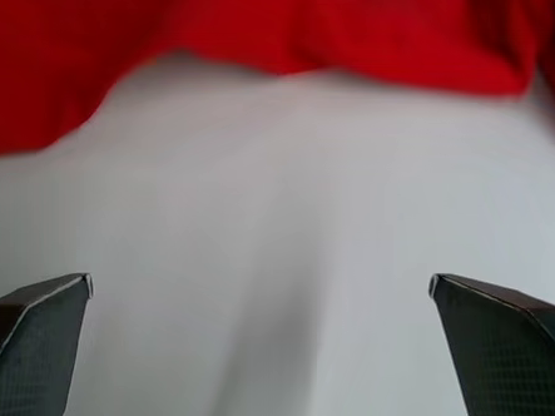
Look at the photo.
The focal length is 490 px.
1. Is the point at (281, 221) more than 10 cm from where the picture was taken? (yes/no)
Yes.
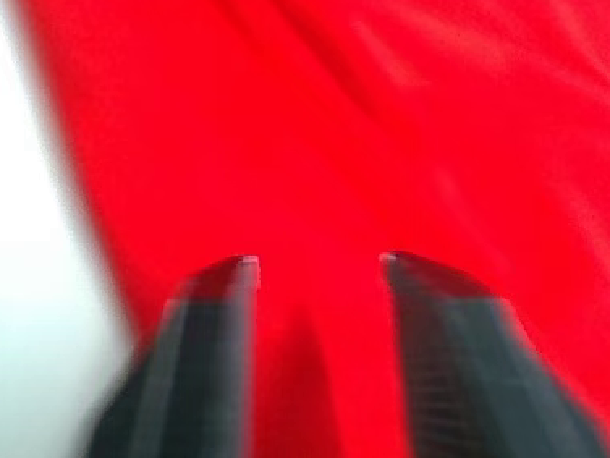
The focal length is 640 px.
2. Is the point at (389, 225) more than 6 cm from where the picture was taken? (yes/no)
Yes.
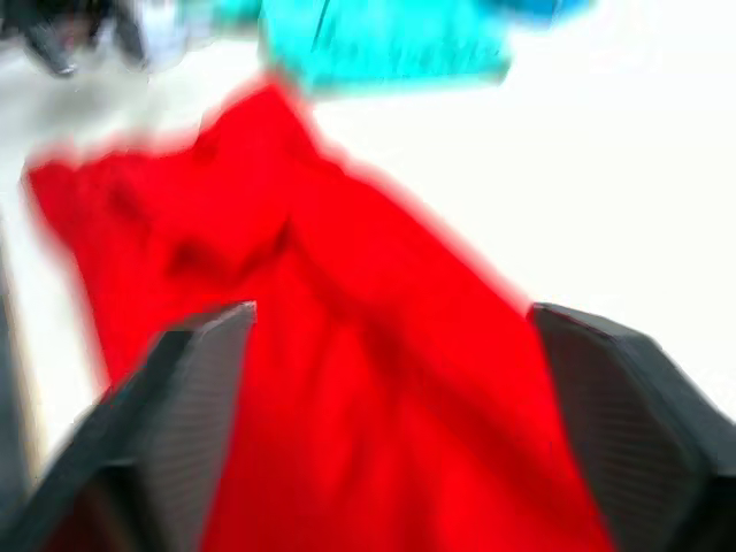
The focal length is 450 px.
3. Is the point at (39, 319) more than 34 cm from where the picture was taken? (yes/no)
No.
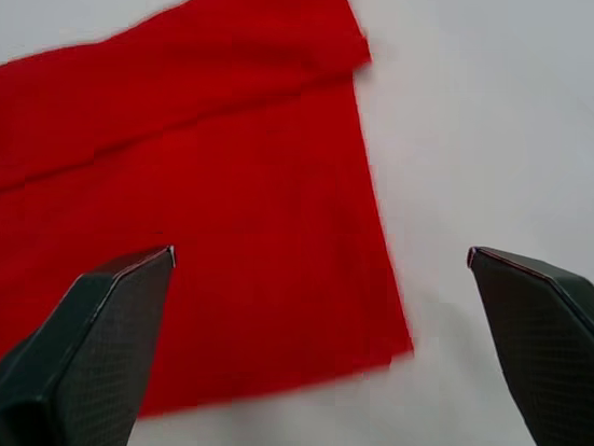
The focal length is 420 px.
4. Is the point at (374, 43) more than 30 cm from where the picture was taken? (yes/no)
No.
